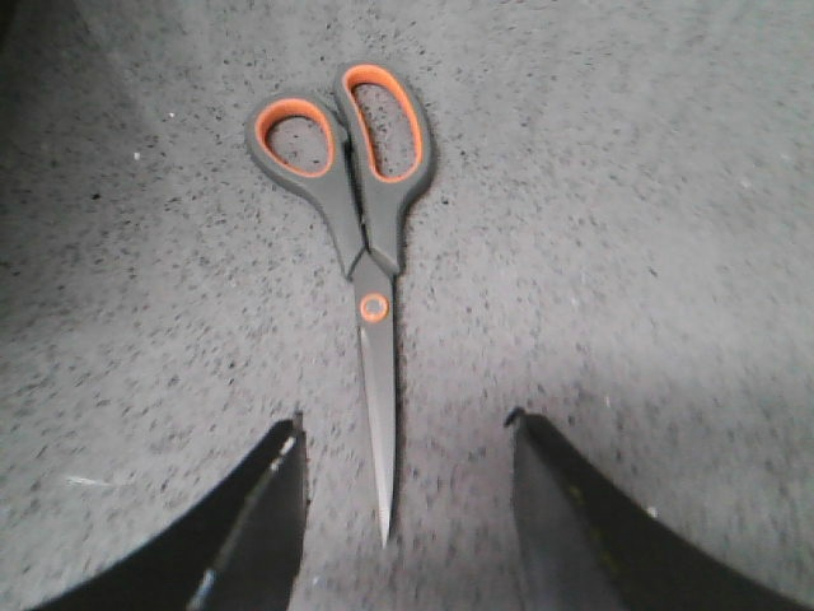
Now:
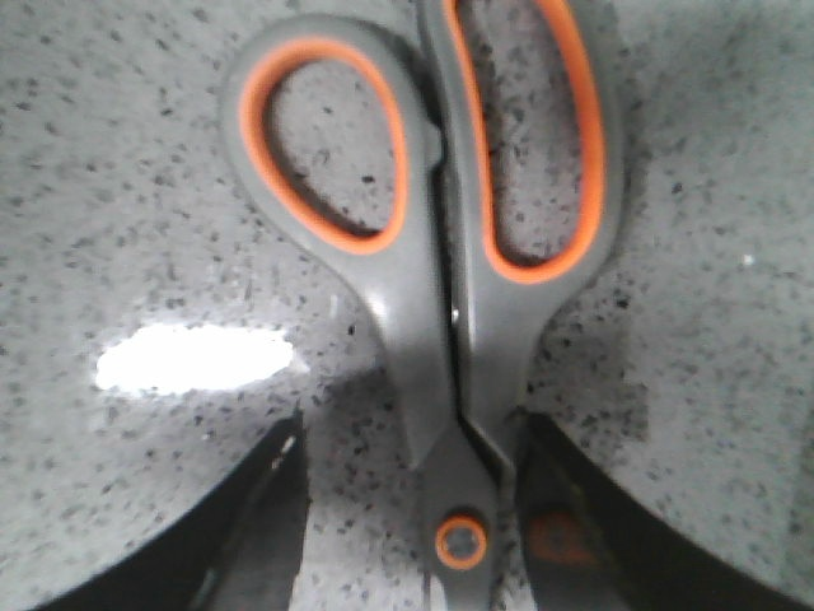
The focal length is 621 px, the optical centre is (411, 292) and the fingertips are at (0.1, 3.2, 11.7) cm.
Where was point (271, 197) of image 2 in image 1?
[270, 159]
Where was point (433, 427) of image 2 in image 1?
[354, 248]
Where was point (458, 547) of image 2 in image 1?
[373, 309]
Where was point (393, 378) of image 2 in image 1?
[331, 226]
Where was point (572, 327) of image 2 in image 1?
[423, 215]
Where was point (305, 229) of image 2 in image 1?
[286, 170]
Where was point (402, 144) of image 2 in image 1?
[329, 134]
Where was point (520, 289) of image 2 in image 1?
[390, 185]
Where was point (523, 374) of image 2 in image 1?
[397, 226]
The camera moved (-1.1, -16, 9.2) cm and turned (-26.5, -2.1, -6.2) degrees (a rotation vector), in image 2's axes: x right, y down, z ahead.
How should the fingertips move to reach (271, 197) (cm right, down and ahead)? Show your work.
Same point in image 1: (270, 159)
Lens distortion: small
Without the rotation = (270, 159) rotated by (26.5, 2.1, 6.2) degrees = (298, -219)
Parallax in y = -219 - 197 = -416 px
Pixels from centre = -219 - 292 = -511 px
Depth = (focal length × move down - pixels from centre × move ahead) / parallax = (621 × (-16) - (-511) × 9.2) / (-416) = (-9936 - (-4701.2)) / (-416) = -5234.8 / (-416) = 12.6 cm
Right of the camera = (x - centre x) × depth / focal length = (271 - 411) × 12.6 / 621 = -2.8 cm
Down from the camera = (y - centre y) × depth / focal length = (197 - 292) × 12.6 / 621 = -1.9 cm
From the fingertips = (right, down, depth) - fingertips = (-2.8, -1.9, 12.6) - (0.1, 3.2, 11.7) = (-2.9, -5.1, 0.9) cm
If I closed now, would that point be between the fingertips? no
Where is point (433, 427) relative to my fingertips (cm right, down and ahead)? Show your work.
Same point in image 1: (354, 248)
Lens distortion: small
Without the rotation = (354, 248) rotated by (26.5, 2.1, 6.2) degrees = (393, -79)
Parallax in y = -79 - 427 = -506 px
Pixels from centre = -79 - 292 = -371 px
Depth = (focal length × move down - pixels from centre × move ahead) / parallax = (621 × (-16) - (-371) × 9.2) / (-506) = (-9936 - (-3413.2)) / (-506) = -6522.8 / (-506) = 12.9 cm
Right of the camera = (x - centre x) × depth / focal length = (433 - 411) × 12.9 / 621 = 0.5 cm
Down from the camera = (y - centre y) × depth / focal length = (427 - 292) × 12.9 / 621 = 2.8 cm
From the fingertips = (right, down, depth) - fingertips = (0.5, 2.8, 12.9) - (0.1, 3.2, 11.7) = (0.4, -0.4, 1.2) cm
If I closed now, would that point be between the fingertips? maybe
